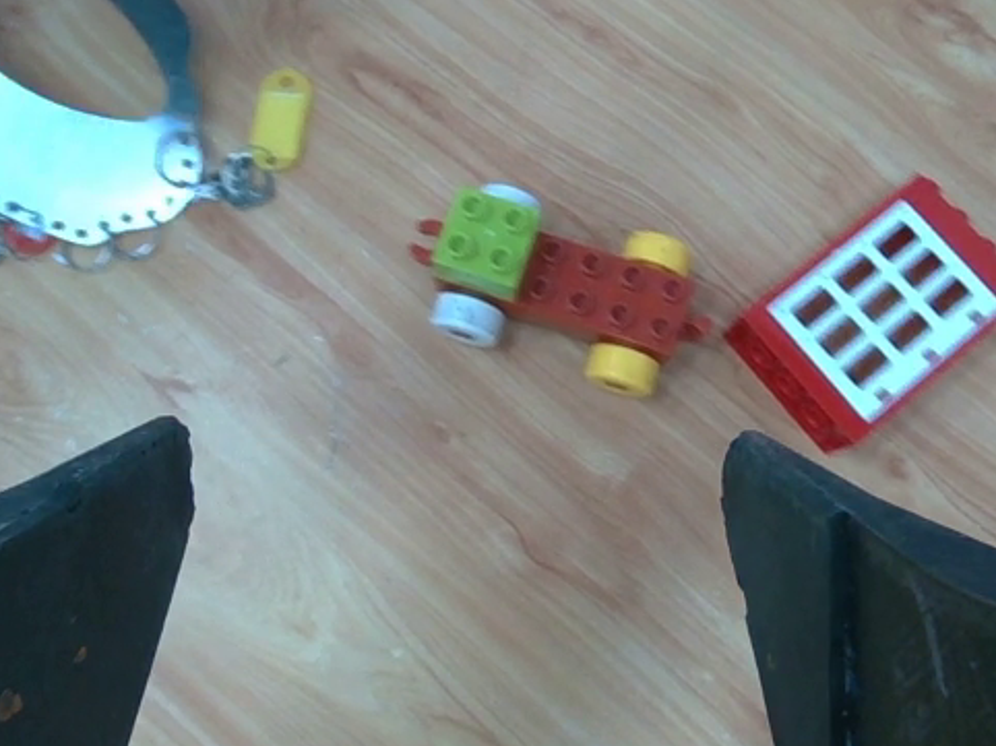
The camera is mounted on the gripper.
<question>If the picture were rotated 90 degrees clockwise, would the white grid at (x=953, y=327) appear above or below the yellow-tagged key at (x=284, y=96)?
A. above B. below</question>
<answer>B</answer>
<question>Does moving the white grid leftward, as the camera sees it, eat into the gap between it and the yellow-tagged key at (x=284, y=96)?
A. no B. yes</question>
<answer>B</answer>
